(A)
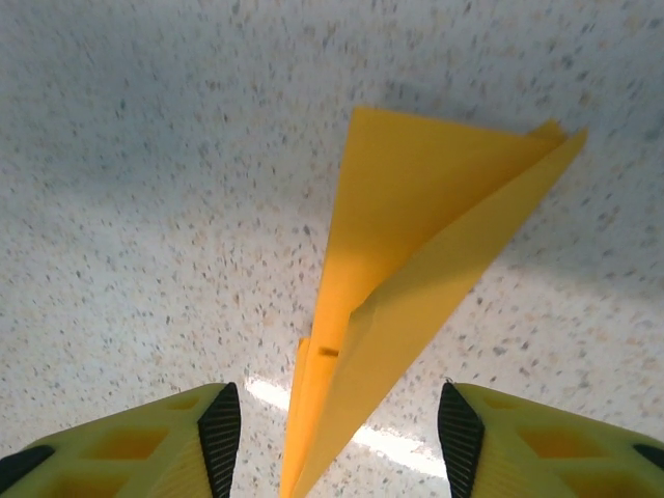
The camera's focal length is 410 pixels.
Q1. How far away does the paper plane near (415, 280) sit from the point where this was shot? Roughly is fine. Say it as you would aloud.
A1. sixteen centimetres

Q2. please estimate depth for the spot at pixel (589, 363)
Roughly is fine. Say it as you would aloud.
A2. fifteen centimetres

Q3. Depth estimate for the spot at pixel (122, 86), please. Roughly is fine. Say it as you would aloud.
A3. twenty-three centimetres

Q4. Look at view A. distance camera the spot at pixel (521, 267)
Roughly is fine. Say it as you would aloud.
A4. sixteen centimetres

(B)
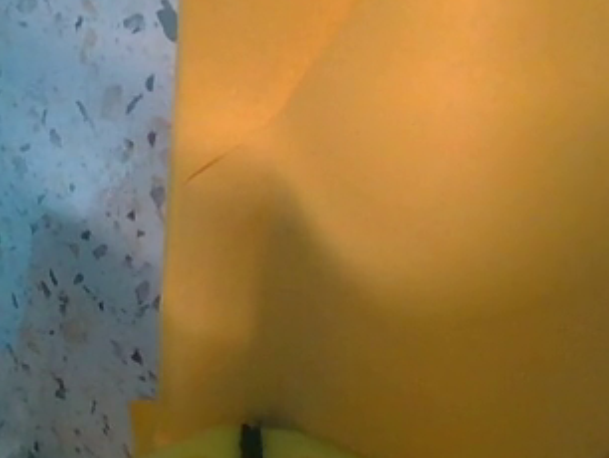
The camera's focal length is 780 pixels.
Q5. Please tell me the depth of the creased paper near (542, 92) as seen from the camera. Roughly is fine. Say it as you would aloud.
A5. seven centimetres

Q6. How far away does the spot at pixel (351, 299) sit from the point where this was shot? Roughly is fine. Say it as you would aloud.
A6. eight centimetres

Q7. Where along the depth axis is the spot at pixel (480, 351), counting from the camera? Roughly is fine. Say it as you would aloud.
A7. seven centimetres

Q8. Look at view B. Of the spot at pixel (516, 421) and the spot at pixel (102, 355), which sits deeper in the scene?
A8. the spot at pixel (102, 355)

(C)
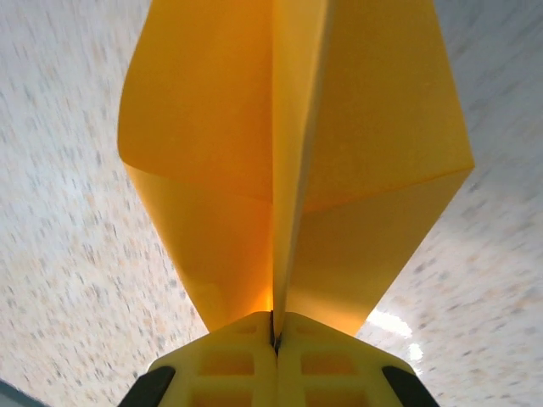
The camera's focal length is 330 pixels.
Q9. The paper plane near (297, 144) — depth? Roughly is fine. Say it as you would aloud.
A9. seven centimetres

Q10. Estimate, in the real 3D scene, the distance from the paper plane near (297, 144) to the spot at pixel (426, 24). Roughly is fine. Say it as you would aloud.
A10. four centimetres

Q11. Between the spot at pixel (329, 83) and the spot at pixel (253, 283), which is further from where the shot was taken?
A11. the spot at pixel (253, 283)

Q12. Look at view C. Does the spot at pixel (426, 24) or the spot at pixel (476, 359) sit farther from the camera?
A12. the spot at pixel (476, 359)

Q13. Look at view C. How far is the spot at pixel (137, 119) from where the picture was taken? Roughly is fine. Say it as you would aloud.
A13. seven centimetres

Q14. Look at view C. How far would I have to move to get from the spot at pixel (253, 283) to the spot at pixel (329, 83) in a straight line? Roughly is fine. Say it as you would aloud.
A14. five centimetres

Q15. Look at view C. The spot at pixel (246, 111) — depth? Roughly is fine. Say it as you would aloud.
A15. seven centimetres

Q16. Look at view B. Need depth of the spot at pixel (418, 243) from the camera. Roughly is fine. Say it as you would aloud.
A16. seven centimetres

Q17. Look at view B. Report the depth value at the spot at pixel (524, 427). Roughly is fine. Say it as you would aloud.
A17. seven centimetres

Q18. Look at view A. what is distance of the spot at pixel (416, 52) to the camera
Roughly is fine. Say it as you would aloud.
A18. seventeen centimetres

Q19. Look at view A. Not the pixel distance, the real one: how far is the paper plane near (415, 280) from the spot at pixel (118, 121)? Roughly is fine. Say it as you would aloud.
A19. nineteen centimetres

